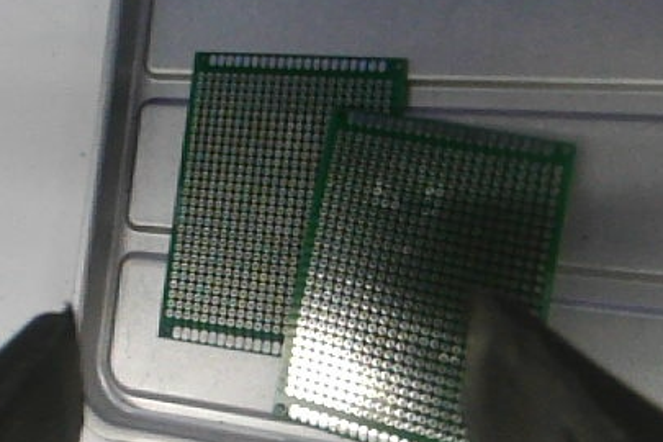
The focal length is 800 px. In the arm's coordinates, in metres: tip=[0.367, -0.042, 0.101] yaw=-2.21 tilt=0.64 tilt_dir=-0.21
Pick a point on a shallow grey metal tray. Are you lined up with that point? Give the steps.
Shallow grey metal tray: at (609, 18)
Going straight down, the gripper lands at: (387, 344)
Error right in the image ~ 0.060 m
Error up in the image ~ 0.077 m
Image right, in the arm's axes = (cos(yaw), sin(yaw)) = (cos(-2.21), sin(-2.21)) = (-0.597, -0.803)
Image up, in the arm's axes = (-sin(yaw), cos(yaw)) = (0.803, -0.597)
Move = error right * image right + error up * image up = 0.060 * (-0.597, -0.803) + 0.077 * (0.803, -0.597) = (0.026, -0.094) m
Target = tip + move = (0.367, -0.042) + (0.026, -0.094) = (0.393, -0.136) m
Distance to move = sqrt(0.026**2 + (-0.094)**2) = 0.098 m
Lined up (within 0.02 m)? 0.098 >= 0.02, so no
